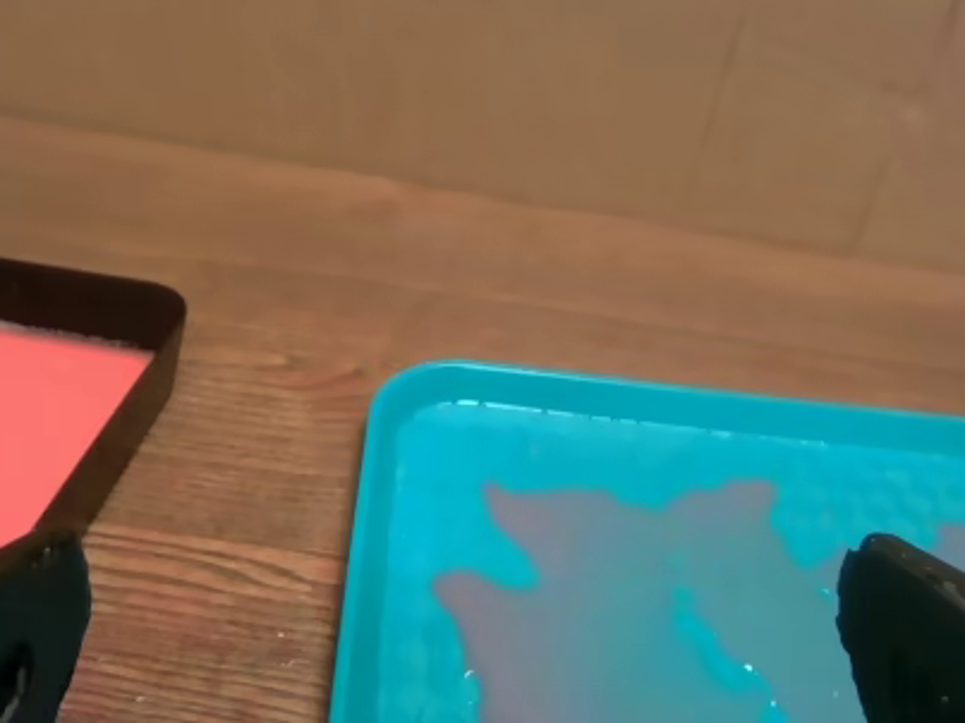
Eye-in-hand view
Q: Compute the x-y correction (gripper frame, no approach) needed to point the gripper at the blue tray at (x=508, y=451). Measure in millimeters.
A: right 19, down 149
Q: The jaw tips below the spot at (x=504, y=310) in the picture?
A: yes
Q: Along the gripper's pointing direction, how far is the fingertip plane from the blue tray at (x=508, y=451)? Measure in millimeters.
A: 218
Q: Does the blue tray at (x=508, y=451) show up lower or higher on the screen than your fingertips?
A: higher
